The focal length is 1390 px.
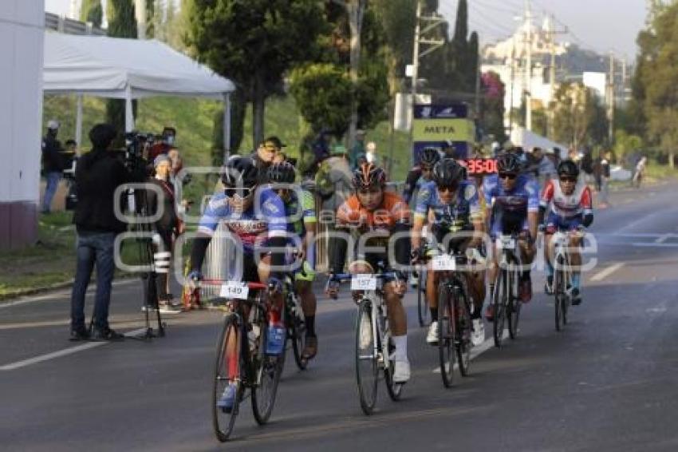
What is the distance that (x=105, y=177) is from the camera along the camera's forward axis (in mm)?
12898

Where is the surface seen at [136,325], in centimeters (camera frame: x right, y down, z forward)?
(-207, 102, 1427)

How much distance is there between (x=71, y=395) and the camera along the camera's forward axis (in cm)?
1016

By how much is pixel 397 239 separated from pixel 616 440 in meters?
2.21

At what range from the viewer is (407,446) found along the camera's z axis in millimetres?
8367

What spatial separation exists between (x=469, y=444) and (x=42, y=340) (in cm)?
581

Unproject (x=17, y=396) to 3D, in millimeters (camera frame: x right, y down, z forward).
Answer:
(-2336, 1236, 10117)

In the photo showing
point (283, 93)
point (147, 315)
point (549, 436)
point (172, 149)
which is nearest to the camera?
point (549, 436)

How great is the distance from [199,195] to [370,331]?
1084 inches

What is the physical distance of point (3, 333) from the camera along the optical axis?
13.5 m

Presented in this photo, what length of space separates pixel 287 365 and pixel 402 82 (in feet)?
211

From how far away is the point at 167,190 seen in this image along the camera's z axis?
15.3 meters

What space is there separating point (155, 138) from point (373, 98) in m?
13.0

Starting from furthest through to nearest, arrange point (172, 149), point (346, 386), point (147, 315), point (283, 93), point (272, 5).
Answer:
point (283, 93), point (272, 5), point (172, 149), point (147, 315), point (346, 386)

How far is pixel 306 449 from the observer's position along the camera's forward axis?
27.2 ft

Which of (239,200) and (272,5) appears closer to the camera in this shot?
(239,200)

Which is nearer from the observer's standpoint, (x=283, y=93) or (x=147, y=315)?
(x=147, y=315)

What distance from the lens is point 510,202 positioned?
1405cm

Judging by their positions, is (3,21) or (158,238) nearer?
(158,238)

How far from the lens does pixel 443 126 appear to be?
34.3 m

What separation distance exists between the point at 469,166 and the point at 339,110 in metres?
13.3

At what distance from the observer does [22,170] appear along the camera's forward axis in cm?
2172

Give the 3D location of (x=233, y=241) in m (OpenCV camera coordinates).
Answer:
(-0.75, 0.11, 9.91)
